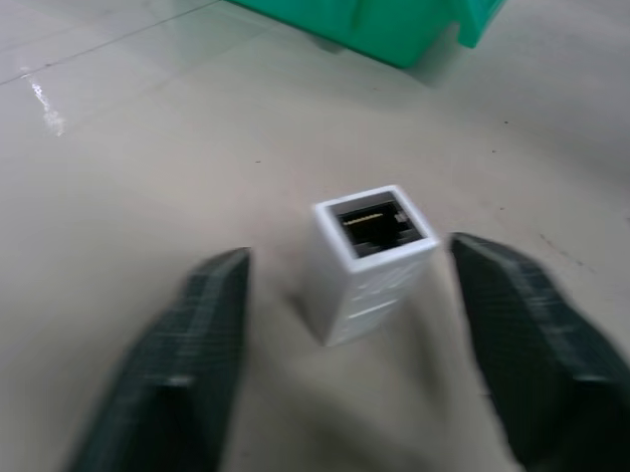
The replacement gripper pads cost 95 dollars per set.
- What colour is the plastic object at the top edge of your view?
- The plastic object at the top edge is green.
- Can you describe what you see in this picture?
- A small white connector with an open socket facing up sits on a pale, smooth surface between two dark gripper fingers, with part of a green plastic object behind it.
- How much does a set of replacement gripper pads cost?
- A set of replacement gripper pads costs 95 dollars.
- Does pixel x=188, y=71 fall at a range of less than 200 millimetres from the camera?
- Yes.
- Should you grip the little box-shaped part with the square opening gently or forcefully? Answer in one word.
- Gently
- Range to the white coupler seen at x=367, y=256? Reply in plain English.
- That's 77 millimetres.
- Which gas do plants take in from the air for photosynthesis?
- Plants take in carbon dioxide for photosynthesis.
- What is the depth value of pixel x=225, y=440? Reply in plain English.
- 78 millimetres or so.
